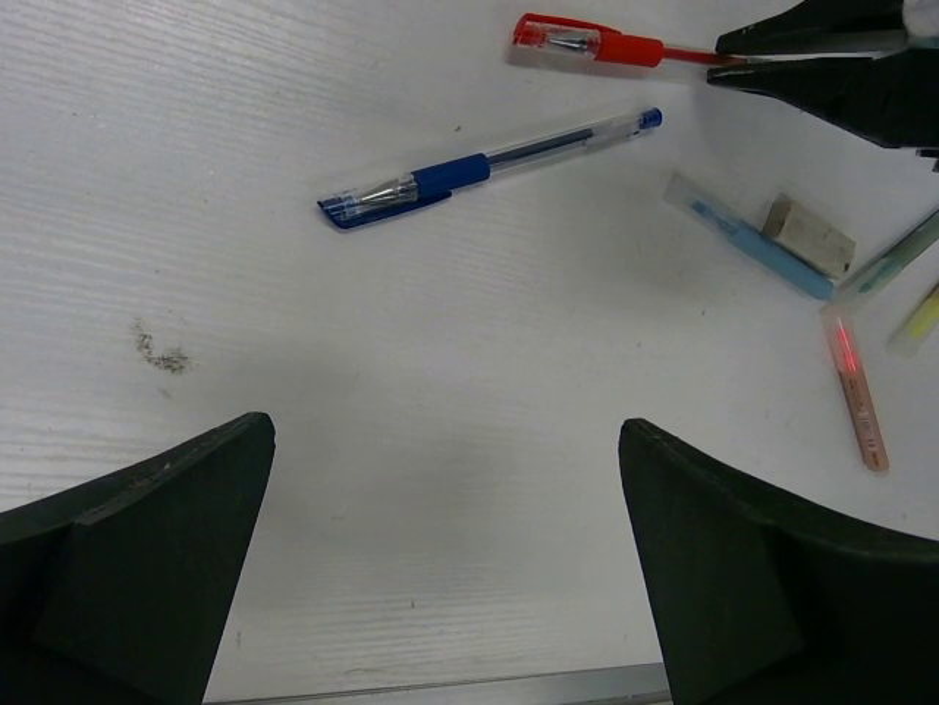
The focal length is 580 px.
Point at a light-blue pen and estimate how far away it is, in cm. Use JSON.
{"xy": [750, 235], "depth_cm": 26.9}
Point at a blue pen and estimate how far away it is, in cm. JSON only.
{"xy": [492, 166], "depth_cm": 22.2}
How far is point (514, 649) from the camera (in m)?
0.279
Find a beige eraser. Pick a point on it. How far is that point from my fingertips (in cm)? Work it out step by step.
Where the fingertips would meet: at (442, 426), depth ~ 14.9 cm
Beige eraser: at (807, 232), depth ~ 27.9 cm
Ahead = object depth - fingertip depth = 27.9 - 14.9 = 13.0 cm
Right of the fingertips ~ 17.4 cm
Down from the fingertips ~ -8.0 cm
Straight-line distance = sqrt(ahead**2 + right**2 + down**2) = sqrt(13.0**2 + 17.4**2 + (-8.0)**2) = 23.1 cm
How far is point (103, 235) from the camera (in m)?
0.184
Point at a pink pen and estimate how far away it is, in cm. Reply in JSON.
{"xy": [859, 389], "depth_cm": 32.1}
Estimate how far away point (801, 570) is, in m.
0.069
